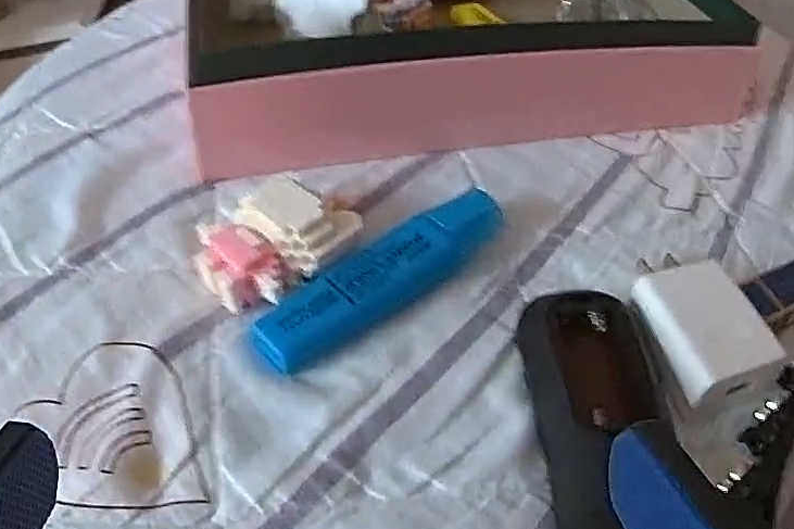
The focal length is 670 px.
The black hair clip should sit in the middle of the final image. Adding canvas is not allowed, only trimming: which side, left or right?
=> Left
If y grows downward from the top of the photo, does the black hair clip have a bigger y than the white charger?
=> Yes
